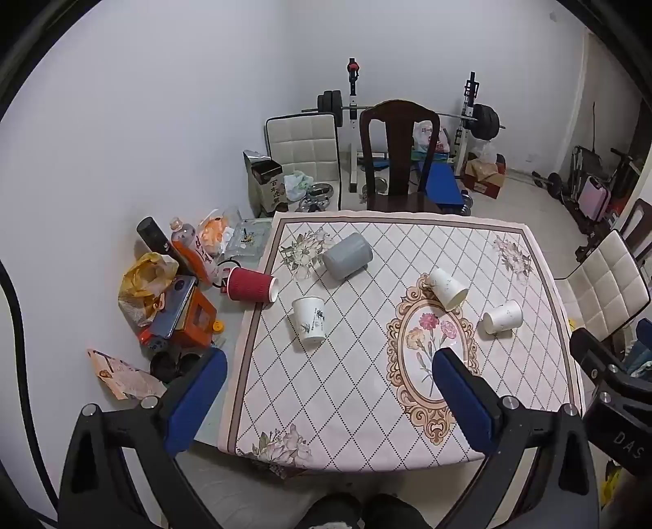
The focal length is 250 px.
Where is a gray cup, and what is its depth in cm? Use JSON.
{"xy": [351, 252], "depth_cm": 59.5}
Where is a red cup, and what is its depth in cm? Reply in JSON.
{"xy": [245, 285], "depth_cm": 57.2}
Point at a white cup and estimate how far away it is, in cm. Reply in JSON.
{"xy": [449, 291], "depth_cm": 52.2}
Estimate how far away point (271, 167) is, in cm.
109.6
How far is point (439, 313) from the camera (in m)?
0.56
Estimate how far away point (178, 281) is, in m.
0.53
